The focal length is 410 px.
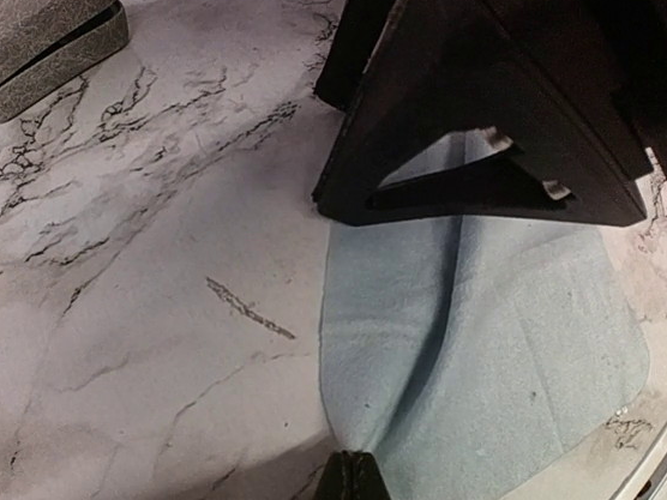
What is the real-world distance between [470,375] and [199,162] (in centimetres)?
10.4

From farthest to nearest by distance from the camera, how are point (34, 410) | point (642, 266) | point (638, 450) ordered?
1. point (642, 266)
2. point (638, 450)
3. point (34, 410)

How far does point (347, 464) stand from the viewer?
0.08 metres

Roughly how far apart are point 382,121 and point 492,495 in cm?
10.5

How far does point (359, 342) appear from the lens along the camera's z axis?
0.353 ft

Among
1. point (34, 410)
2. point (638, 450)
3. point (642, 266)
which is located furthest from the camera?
point (642, 266)

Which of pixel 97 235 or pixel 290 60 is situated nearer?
pixel 97 235

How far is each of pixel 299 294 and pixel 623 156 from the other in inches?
3.35

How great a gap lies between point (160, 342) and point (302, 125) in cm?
8.1

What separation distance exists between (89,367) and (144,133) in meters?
0.08

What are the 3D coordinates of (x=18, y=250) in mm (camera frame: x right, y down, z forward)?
(-99, -1, 101)

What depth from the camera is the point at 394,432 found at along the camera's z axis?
99 millimetres

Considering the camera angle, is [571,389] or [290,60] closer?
[571,389]

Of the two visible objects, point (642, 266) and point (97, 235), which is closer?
point (97, 235)

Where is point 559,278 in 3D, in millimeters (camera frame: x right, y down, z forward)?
(77, 10, 123)

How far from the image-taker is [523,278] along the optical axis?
0.12 meters

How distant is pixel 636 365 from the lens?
0.12m

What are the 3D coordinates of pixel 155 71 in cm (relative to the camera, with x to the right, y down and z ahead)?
(-6.7, -6.7, 13.2)

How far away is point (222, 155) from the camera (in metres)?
0.12

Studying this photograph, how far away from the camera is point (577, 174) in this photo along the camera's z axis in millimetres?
60

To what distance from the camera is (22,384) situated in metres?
0.09

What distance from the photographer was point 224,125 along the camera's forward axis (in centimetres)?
12.7

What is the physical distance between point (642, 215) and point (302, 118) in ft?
0.35
